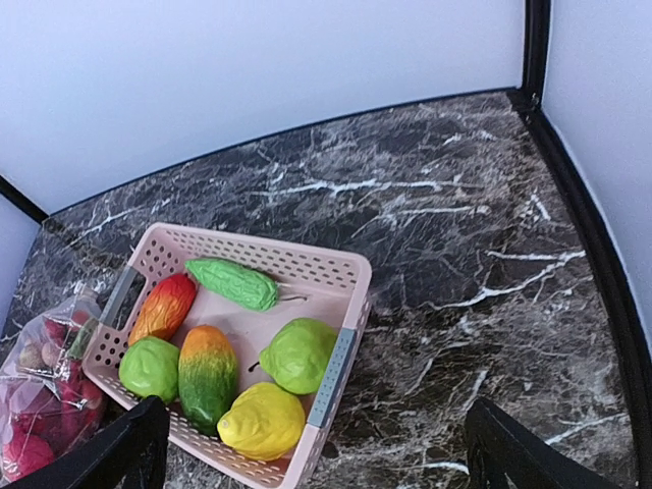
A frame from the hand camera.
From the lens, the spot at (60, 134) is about 568 millimetres away.
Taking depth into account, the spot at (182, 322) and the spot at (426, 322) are 292 millimetres apart.
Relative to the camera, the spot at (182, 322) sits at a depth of 414 millimetres.
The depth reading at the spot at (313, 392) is 300 millimetres.
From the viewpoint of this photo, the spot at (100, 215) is 636 millimetres away.
